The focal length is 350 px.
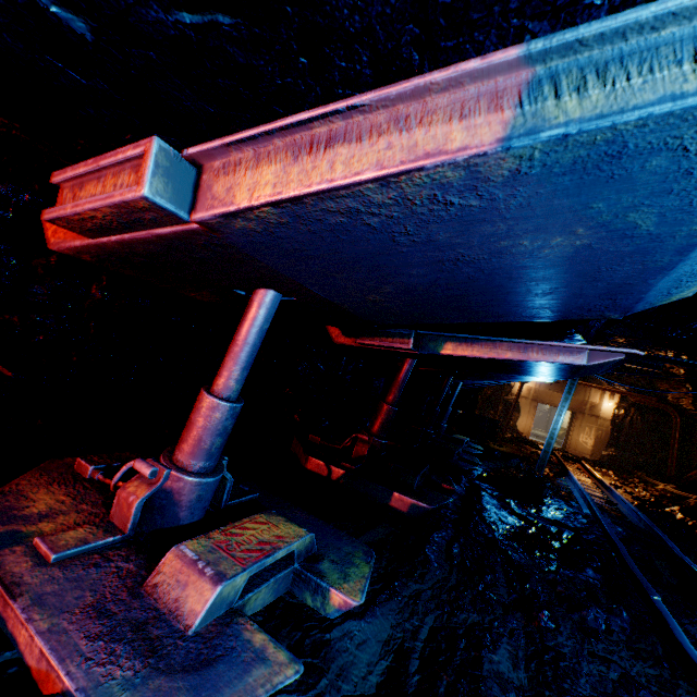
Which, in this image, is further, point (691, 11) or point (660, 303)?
point (660, 303)

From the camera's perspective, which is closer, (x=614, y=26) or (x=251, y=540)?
(x=614, y=26)

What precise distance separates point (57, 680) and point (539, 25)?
2283 mm

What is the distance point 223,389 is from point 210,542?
797 millimetres

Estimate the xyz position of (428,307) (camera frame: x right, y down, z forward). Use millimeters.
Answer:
(475, -242, 2068)

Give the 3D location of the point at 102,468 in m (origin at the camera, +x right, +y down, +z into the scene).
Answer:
(-1.67, 0.82, 2.37)

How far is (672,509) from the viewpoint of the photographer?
8.70 metres

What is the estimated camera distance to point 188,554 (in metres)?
1.61

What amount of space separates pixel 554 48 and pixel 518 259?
708 mm

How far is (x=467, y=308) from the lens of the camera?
2.03 metres

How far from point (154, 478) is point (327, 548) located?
1.15m

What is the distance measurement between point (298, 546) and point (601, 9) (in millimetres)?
2388

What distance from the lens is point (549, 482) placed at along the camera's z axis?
835cm

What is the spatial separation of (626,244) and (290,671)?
196 centimetres

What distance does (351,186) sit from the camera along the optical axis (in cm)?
94

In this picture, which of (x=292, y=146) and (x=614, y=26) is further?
(x=292, y=146)

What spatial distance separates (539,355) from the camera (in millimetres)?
3279

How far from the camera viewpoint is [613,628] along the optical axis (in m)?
2.63

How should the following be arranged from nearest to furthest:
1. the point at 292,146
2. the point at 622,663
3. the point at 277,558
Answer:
the point at 292,146 → the point at 277,558 → the point at 622,663

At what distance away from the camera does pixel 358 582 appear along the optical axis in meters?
2.01

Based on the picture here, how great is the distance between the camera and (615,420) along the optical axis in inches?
710

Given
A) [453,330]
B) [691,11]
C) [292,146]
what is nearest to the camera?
[691,11]

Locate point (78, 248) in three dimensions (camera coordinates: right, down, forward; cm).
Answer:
(-129, -48, 167)
